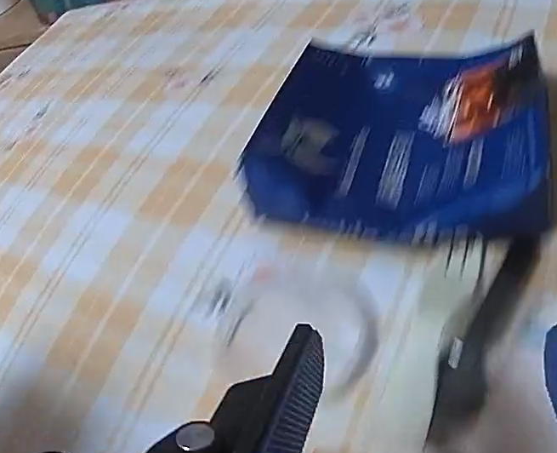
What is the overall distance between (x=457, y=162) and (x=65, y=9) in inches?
29.56

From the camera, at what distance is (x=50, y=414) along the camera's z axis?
245 mm

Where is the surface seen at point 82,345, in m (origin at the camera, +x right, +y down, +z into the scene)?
(-0.109, 0.062, 0.267)

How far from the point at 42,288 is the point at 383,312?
0.215m

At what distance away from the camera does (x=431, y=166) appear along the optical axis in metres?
0.243

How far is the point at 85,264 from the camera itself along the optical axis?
30.7cm

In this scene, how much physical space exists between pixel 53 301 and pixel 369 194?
198 mm

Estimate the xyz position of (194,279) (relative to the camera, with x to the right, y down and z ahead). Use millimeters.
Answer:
(-44, 27, 270)

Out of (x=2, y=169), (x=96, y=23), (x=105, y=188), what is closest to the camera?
(x=105, y=188)

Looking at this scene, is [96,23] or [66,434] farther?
[96,23]

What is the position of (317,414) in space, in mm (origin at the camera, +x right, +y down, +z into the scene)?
(13, 75, 201)

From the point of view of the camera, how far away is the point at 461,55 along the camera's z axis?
297mm

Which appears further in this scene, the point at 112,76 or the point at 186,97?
the point at 112,76

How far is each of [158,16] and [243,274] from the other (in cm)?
38.8

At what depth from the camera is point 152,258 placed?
29.0cm

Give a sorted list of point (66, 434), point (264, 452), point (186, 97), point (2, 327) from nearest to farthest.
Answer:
point (264, 452) → point (66, 434) → point (2, 327) → point (186, 97)

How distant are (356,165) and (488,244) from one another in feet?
0.248

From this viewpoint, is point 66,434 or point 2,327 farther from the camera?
point 2,327

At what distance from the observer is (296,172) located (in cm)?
24.6

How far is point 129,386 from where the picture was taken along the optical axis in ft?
0.788

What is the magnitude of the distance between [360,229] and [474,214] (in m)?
0.051

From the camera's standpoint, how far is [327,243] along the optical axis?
0.256 m

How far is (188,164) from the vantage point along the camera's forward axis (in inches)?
13.19
